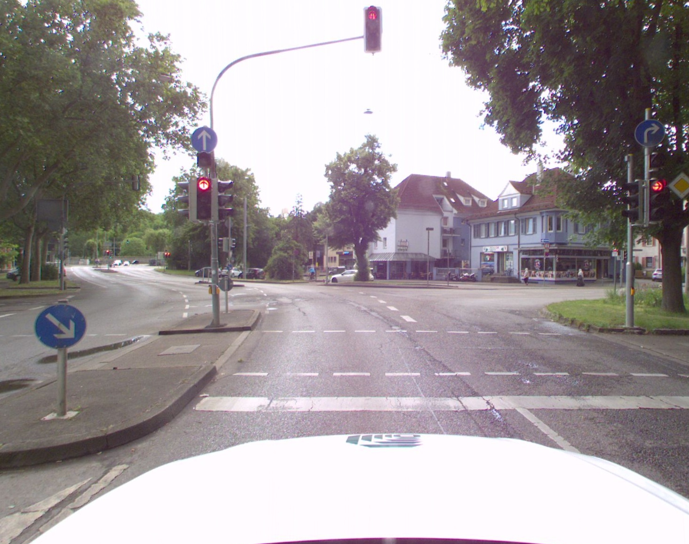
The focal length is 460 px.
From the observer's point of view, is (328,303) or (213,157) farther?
(328,303)

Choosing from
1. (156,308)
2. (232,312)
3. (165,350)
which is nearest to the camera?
(165,350)

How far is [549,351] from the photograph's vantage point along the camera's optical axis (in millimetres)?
7784

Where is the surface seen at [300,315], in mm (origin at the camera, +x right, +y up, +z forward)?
(-1245, -1264, 13767)

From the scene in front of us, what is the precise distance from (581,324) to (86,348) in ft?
36.1

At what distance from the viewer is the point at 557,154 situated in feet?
52.0

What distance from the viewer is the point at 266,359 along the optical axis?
7.39 meters

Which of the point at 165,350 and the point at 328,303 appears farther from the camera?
the point at 328,303

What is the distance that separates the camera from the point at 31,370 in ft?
23.9

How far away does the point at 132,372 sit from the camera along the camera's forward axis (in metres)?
6.24

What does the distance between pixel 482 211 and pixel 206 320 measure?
46.1 metres

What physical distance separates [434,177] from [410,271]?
15.5 meters

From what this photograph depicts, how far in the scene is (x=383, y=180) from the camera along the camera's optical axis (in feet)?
113

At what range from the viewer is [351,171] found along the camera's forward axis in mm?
33426

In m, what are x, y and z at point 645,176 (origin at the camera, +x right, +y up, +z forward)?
(9.05, 2.82, 12.96)

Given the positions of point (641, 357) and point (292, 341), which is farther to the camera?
point (292, 341)

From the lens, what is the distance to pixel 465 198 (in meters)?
60.7

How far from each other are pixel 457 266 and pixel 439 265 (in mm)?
2431

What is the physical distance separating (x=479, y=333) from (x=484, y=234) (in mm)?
44282

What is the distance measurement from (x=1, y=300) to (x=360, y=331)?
19.8 meters

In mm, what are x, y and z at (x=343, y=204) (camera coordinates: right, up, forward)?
(81, 5315, 36040)

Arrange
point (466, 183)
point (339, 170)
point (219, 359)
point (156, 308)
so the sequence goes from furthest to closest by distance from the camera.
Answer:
point (466, 183) → point (339, 170) → point (156, 308) → point (219, 359)

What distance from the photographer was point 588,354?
298 inches
